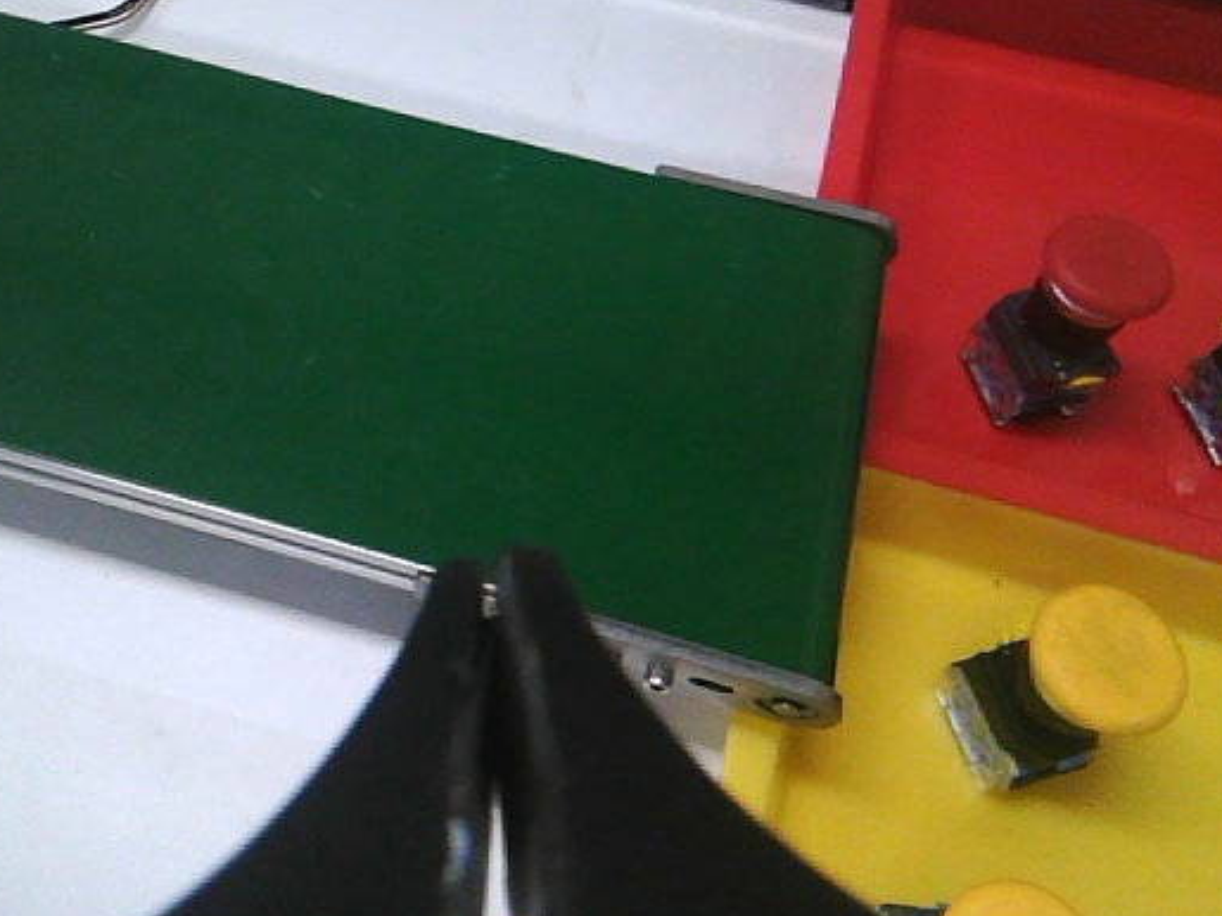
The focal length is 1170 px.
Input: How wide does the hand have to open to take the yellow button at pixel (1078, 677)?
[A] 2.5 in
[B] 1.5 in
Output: [B] 1.5 in
